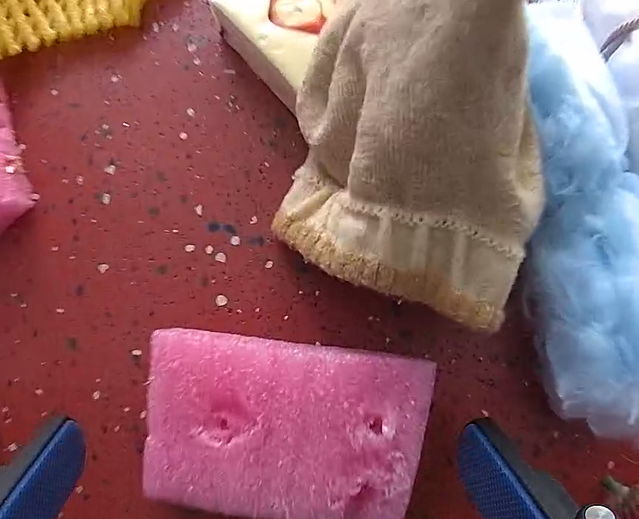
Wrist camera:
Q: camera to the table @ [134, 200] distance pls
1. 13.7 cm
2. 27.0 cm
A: 1
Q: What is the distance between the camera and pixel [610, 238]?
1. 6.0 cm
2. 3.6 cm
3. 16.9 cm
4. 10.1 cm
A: 4
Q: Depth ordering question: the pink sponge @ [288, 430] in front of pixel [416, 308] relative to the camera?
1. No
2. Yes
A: 2
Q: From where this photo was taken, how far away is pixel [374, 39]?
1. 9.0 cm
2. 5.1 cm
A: 1
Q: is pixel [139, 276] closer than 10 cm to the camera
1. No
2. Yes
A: 1
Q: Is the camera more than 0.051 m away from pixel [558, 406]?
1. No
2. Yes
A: 2
